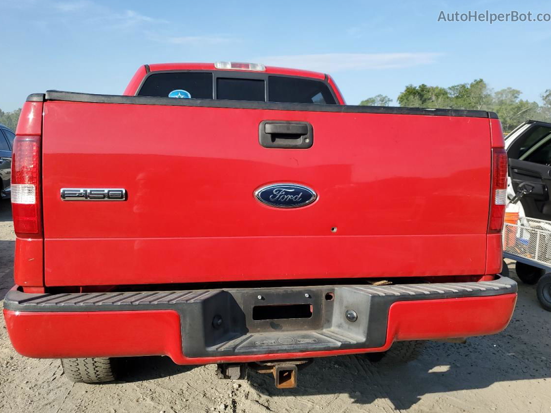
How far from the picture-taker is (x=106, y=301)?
194 centimetres

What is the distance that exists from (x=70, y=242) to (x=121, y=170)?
398mm

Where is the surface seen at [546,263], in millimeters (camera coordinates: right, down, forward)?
(3098, 655, 4894)

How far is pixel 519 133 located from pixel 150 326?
5.61 metres

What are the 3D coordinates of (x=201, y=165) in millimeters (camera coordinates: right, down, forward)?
(-346, -191, 2042)

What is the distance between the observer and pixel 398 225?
2.22 m

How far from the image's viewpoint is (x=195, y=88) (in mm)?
3801

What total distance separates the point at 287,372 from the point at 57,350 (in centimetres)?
111

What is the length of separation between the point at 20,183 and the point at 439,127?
2.02 metres

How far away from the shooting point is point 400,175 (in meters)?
2.19

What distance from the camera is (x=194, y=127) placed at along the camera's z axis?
6.73 ft

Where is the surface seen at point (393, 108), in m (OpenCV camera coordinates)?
(0.62, -0.51, 2.26)

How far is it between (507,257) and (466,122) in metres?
3.73

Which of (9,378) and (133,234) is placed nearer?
(133,234)

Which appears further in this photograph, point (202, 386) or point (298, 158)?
point (202, 386)

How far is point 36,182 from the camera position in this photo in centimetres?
192

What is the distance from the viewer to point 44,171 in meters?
1.92

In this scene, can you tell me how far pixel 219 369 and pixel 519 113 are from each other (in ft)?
167

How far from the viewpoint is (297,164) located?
2112 millimetres

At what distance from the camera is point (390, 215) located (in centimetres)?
221

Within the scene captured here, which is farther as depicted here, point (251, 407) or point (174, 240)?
point (251, 407)
